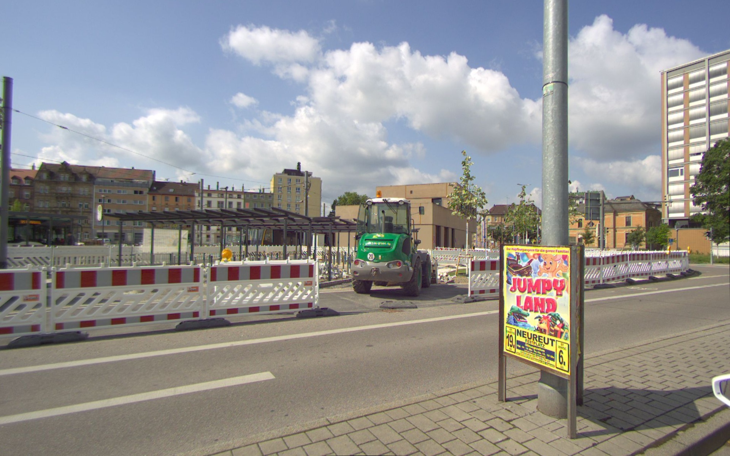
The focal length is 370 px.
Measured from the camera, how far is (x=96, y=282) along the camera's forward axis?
592 cm

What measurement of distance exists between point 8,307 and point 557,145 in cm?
1015

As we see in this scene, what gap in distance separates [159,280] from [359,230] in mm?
5680

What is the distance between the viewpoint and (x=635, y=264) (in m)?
15.1

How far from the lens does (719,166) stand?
50.3 metres

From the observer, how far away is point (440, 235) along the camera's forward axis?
3362 centimetres

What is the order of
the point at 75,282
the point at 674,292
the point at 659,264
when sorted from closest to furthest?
the point at 75,282 → the point at 674,292 → the point at 659,264

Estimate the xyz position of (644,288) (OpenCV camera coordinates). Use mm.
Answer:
(8772, 1754, 11877)

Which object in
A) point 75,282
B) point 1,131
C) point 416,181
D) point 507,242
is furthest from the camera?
point 416,181

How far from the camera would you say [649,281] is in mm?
13970

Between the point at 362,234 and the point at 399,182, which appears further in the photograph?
the point at 399,182

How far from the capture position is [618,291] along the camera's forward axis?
1098 cm

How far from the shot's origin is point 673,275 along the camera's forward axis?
16.3 m

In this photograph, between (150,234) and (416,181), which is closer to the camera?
(150,234)

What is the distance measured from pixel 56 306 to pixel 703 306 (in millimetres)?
14049

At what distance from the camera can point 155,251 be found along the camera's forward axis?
1889 centimetres

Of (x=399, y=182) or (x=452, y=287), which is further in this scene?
(x=399, y=182)

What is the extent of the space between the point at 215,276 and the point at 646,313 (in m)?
8.45

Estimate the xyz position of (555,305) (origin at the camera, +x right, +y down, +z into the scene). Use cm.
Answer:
(427, 164, 852)

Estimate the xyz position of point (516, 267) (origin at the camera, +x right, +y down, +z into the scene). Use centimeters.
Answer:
(117, 28, 292)

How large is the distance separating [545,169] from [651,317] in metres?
6.01

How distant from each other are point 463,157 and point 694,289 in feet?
34.2

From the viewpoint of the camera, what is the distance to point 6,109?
1362 centimetres
